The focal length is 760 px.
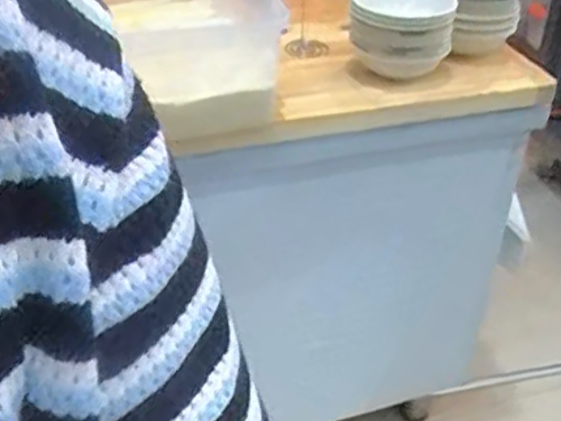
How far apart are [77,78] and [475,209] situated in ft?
3.662

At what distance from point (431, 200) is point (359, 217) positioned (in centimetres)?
13.4

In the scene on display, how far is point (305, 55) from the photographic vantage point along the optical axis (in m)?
1.238

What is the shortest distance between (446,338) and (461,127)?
1.299ft

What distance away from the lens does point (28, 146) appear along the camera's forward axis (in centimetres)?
16.4

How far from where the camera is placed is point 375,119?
106.9 cm

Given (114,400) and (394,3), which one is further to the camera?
(394,3)

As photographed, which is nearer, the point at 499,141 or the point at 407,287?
the point at 499,141

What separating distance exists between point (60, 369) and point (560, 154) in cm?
241.5

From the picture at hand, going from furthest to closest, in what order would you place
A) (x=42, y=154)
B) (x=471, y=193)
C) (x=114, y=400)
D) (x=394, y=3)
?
(x=471, y=193), (x=394, y=3), (x=114, y=400), (x=42, y=154)

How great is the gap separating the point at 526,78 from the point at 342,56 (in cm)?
28.2

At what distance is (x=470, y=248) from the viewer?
4.163 feet

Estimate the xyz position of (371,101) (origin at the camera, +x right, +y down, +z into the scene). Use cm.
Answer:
(12.8, -15.3, 107.2)

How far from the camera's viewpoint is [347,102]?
1.101m

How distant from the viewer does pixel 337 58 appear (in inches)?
47.44

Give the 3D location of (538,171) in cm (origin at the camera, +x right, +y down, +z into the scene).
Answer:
(85.1, -13.0, 247.4)

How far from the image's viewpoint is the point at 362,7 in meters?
1.066

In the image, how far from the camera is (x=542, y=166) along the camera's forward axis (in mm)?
2451

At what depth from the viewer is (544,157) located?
2432 millimetres

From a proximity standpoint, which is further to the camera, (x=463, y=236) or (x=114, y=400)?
(x=463, y=236)

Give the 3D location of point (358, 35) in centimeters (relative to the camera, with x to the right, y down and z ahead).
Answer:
(11.8, -26.2, 115.5)

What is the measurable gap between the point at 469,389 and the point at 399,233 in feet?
2.009

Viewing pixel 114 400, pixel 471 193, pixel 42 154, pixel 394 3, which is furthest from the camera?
pixel 471 193
